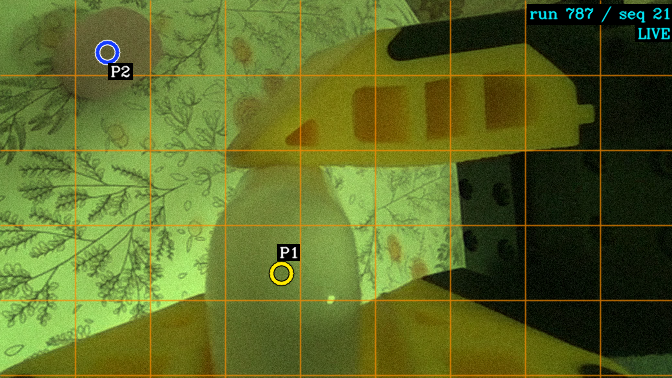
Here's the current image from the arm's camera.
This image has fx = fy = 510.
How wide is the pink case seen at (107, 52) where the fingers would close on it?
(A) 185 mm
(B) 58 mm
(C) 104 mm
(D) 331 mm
B
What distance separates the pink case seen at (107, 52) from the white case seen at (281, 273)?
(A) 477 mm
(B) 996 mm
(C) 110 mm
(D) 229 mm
D
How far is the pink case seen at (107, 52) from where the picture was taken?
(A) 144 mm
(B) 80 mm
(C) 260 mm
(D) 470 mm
C
